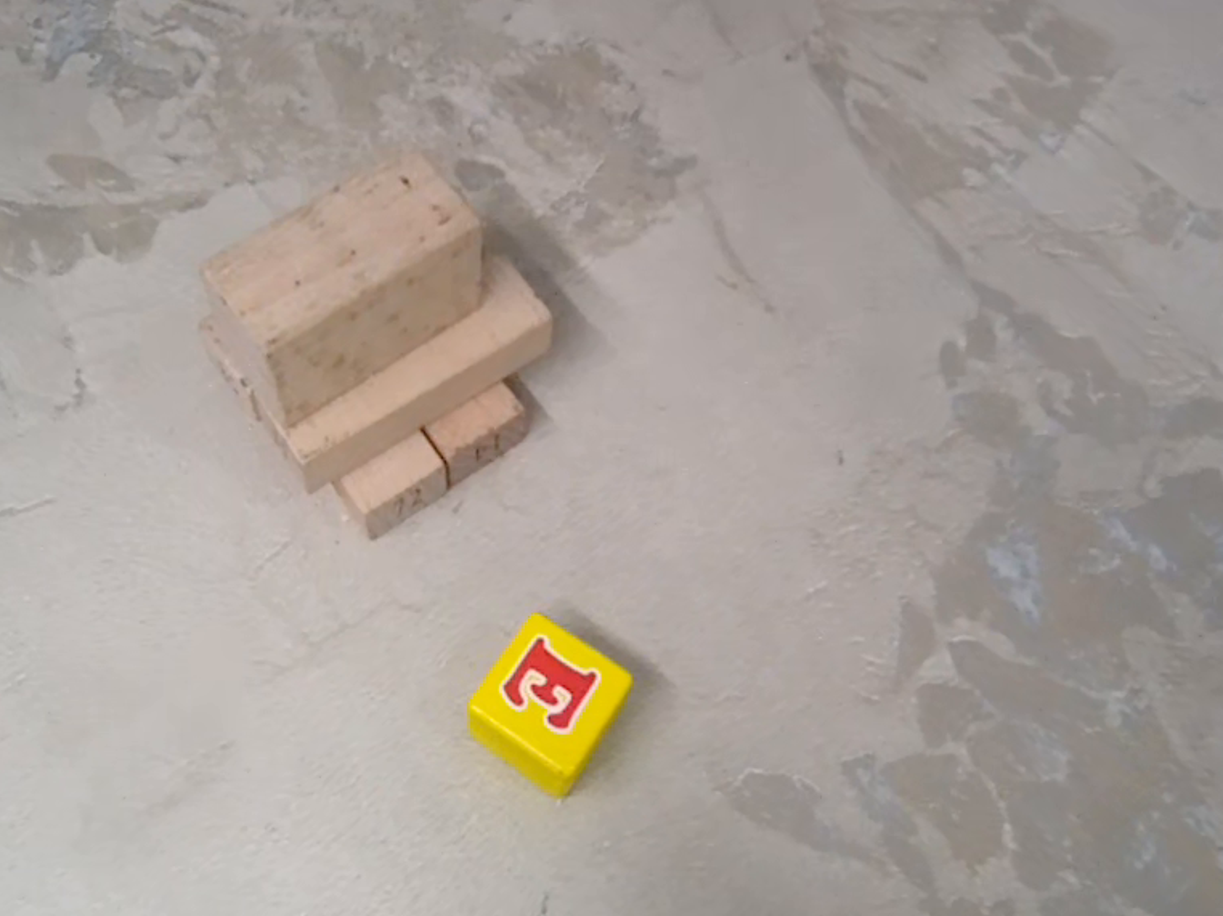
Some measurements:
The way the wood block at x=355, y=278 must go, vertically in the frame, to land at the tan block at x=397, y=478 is down.
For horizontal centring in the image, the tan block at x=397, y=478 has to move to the right.
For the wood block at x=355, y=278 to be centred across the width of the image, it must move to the right.
